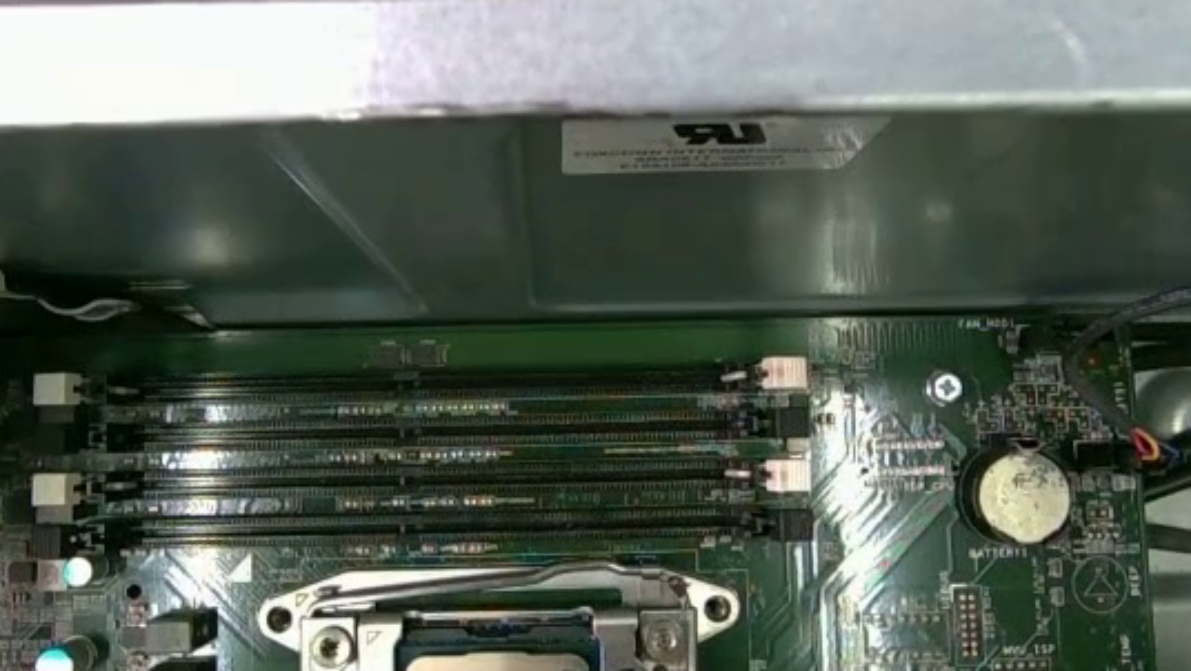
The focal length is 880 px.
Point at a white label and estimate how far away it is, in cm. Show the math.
Position in the image: (678, 143)
Endpoints: (562, 147), (869, 141)
Apparent size = sqrt((869 - 562)^2 + (147 - 141)^2) = 307 px
Physical size: about 3.0 cm
Distance from the camera = focal length * physical size / apparent size = 880 * 3.0 / 307 = 8.6 cm
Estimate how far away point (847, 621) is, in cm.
19.0
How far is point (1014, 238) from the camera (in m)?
0.126
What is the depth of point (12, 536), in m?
0.190
